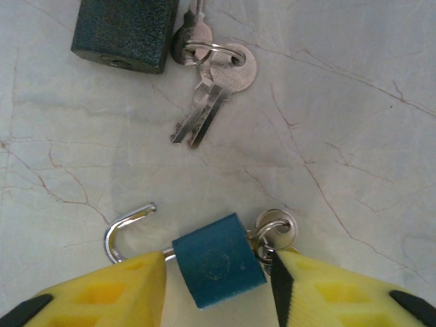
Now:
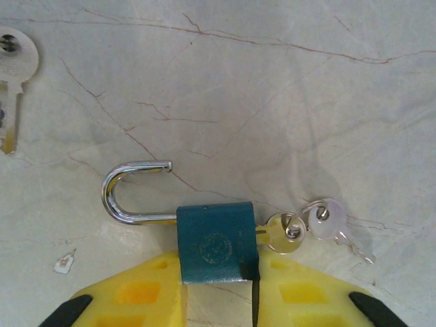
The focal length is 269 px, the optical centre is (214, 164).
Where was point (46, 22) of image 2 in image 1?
[269, 51]
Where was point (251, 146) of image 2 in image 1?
[416, 213]
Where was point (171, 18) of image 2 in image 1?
[380, 81]
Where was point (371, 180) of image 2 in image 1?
out of view
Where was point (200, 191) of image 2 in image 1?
[355, 240]
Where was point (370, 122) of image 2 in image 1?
out of view
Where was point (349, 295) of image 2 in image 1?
on the gripper
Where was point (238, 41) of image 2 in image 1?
[434, 118]
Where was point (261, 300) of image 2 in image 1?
on the gripper
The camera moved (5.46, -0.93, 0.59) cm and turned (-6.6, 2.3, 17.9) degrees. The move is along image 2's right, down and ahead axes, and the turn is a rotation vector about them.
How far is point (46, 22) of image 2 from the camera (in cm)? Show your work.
Match in image 1: (269, 51)
Lens distortion: small
Corrected for the turn = (269, 51) rotated by (6.6, -2.3, -17.9) degrees = (217, 3)
Parallax in x = 217 − 46 = 171 px
Pixels from centre = 217 − 214 = 3 px
Depth = (focal length × move right − pixels from centre × move ahead) ÷ parallax = (269 × 5.46 − 3 × 0.59) ÷ 171 = (1468.74 − 1.77) ÷ 171 = 1466.97 ÷ 171 = 8.6 cm
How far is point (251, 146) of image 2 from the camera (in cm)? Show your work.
Match in image 1: (416, 213)
Lens distortion: small
Corrected for the turn = (416, 213) rotated by (6.6, -2.3, -17.9) degrees = (400, 121)
Parallax in x = 400 − 251 = 149 px
Pixels from centre = 400 − 214 = 186 px
Depth = (focal length × move right − pixels from centre × move ahead) ÷ parallax = (269 × 5.46 − 186 × 0.59) ÷ 149 = (1468.74 − 109.74) ÷ 149 = 1359 ÷ 149 = 9.1 cm
